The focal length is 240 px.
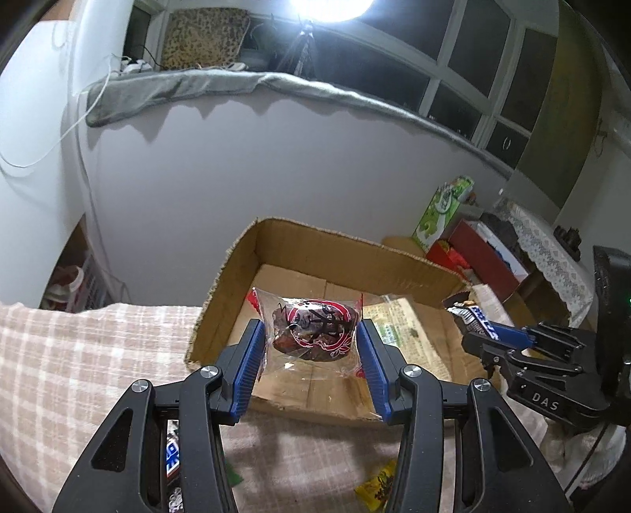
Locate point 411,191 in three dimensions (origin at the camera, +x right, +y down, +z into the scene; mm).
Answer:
(335, -237, 735)

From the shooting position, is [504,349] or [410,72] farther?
[410,72]

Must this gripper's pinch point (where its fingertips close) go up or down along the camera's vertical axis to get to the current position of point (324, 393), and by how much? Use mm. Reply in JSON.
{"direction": "down", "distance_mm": 73}

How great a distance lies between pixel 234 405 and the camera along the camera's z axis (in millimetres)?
65

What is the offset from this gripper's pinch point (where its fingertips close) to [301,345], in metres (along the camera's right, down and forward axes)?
(-0.004, 0.003, -0.022)

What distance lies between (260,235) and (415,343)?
185 millimetres

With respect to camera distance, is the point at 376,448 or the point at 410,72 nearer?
the point at 376,448

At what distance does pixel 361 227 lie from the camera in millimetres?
780

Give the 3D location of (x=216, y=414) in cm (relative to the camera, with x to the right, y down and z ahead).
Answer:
(-3.0, 4.8, 6.2)

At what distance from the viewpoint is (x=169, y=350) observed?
178 mm

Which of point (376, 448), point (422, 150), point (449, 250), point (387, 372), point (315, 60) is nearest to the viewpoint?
point (387, 372)

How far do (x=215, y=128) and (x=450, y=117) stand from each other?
1716 mm

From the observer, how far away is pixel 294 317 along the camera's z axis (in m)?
0.113

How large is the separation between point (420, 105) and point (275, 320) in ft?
5.612

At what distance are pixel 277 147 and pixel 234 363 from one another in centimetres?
53.3

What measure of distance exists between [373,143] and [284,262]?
0.480m

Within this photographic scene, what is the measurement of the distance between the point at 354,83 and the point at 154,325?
141.6 centimetres

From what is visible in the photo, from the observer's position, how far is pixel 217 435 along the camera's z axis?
53 millimetres

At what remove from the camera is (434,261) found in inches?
30.90

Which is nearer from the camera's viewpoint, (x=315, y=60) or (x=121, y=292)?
(x=121, y=292)

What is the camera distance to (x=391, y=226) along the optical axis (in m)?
0.826

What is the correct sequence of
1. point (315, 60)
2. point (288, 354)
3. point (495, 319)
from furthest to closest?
point (315, 60) → point (495, 319) → point (288, 354)

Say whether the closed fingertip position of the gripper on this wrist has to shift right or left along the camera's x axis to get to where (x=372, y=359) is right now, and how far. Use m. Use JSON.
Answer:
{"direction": "right", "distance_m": 0.025}

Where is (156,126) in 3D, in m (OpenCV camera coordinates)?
(-0.332, -0.293, 0.384)

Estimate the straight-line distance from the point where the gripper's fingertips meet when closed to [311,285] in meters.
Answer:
0.137

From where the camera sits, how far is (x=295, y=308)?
0.116 m

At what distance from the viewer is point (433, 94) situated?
1.166 metres
